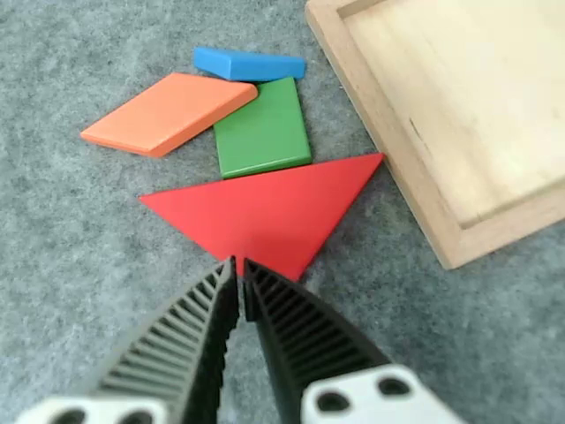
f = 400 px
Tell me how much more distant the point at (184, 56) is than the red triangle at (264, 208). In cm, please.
3.1
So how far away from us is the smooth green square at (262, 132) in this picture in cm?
16.1
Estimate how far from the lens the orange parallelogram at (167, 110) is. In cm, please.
16.3
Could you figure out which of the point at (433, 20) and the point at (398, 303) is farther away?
point at (433, 20)
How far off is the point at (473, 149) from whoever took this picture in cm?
15.6
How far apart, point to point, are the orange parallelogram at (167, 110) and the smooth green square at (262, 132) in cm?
4.0
